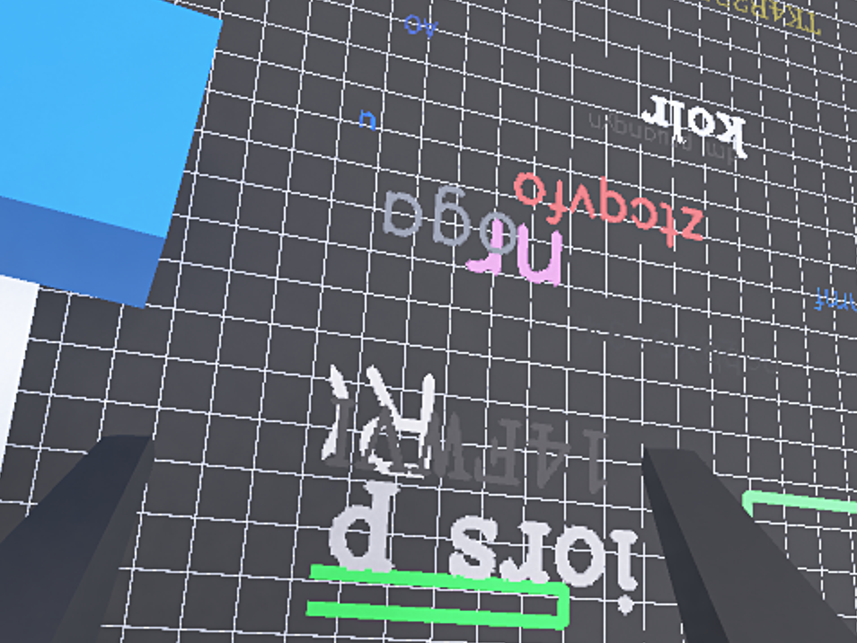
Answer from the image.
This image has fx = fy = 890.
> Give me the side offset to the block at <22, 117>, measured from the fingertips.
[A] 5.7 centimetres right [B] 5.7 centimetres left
[B] 5.7 centimetres left
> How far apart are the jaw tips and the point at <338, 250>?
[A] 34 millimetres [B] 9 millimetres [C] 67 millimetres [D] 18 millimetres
[C] 67 millimetres
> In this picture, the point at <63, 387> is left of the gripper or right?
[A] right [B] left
[B] left
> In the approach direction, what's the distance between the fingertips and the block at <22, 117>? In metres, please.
0.019 metres
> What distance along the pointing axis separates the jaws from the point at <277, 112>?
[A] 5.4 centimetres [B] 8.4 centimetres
[B] 8.4 centimetres
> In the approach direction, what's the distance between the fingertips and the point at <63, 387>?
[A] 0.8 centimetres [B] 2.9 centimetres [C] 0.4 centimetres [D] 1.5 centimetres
[B] 2.9 centimetres
